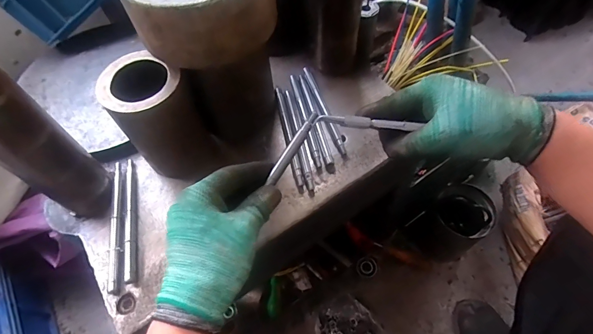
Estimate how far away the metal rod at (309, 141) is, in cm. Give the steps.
Edges: (296, 80), (310, 191)
Physical size ≈ 15.5 cm
Size in pixels = sqrt((310 - 296)^2 + (191 - 80)^2) = 112 px
Focal length ≈ 350 px
Distance from the camera = focal length * physical size / size in pixels = 350 * 15.5 / 112 = 48.4 cm
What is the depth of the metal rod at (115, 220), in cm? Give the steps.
Edges: (118, 162), (113, 294)
Physical size ≈ 16.0 cm
Size in pixels = sqrt((118 - 113)^2 + (294 - 162)^2) = 132 px
Distance from the camera = focal length * physical size / size in pixels = 350 * 16.0 / 132 = 42.4 cm
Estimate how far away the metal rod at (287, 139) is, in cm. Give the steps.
Edges: (279, 87), (300, 187)
Physical size ≈ 13.9 cm
Size in pixels = sqrt((300 - 279)^2 + (187 - 87)^2) = 102 px
Distance from the camera = focal length * physical size / size in pixels = 350 * 13.9 / 102 = 47.7 cm
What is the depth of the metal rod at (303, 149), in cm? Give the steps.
Edges: (288, 91), (305, 185)
Physical size ≈ 13.1 cm
Size in pixels = sqrt((305 - 288)^2 + (185 - 91)^2) = 96 px
Distance from the camera = focal length * physical size / size in pixels = 350 * 13.1 / 96 = 47.8 cm
